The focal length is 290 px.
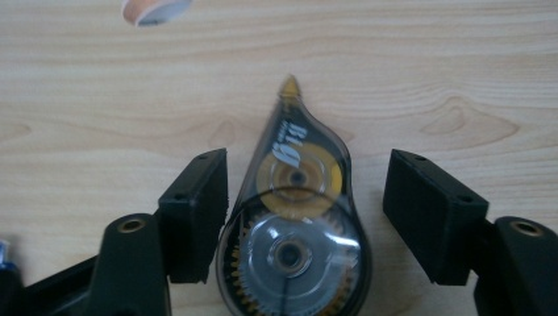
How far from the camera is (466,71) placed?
5.25 inches

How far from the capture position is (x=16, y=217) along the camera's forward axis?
123 mm

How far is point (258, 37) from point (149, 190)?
0.331 feet

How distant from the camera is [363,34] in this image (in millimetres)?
153

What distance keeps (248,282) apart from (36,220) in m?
0.107

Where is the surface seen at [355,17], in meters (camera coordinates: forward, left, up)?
(0.160, -0.044, 0.079)

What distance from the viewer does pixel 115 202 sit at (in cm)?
12.2

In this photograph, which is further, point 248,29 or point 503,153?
point 248,29

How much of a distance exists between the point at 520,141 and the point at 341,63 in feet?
0.272

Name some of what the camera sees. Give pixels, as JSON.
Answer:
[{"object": "clear correction tape dispenser", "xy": [296, 224]}]

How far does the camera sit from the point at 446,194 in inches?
2.57

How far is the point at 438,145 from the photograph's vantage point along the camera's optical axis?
11.7cm

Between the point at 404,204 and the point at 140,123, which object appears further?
the point at 140,123

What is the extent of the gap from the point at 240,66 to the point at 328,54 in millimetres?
47

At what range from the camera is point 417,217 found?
7.6 cm

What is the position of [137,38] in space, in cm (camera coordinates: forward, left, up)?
(17.3, 8.6, 7.2)

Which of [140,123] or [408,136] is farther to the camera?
[140,123]

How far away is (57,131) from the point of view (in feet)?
0.475
